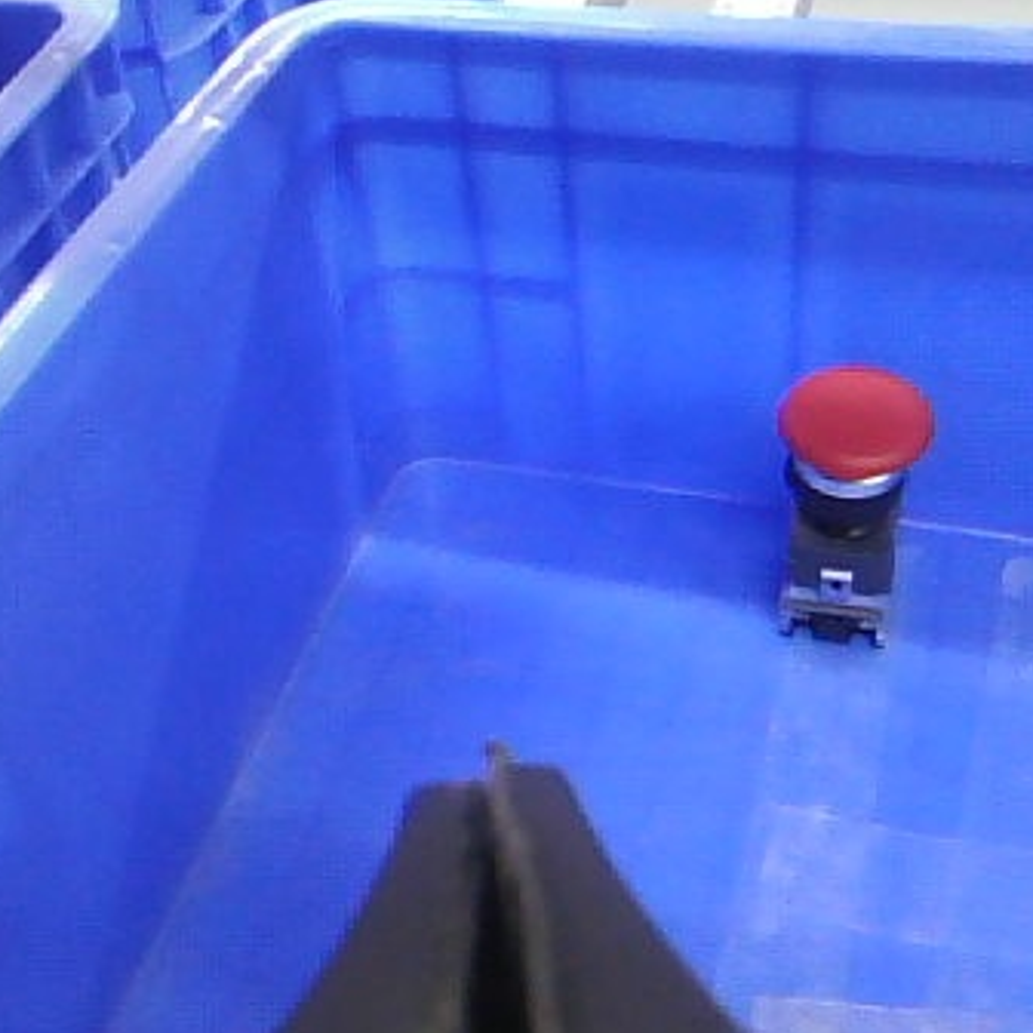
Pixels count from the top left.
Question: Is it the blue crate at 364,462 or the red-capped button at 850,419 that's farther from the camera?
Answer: blue crate

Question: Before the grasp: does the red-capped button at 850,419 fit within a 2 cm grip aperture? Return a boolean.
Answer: False

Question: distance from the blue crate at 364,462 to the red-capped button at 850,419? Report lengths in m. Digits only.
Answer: 0.152

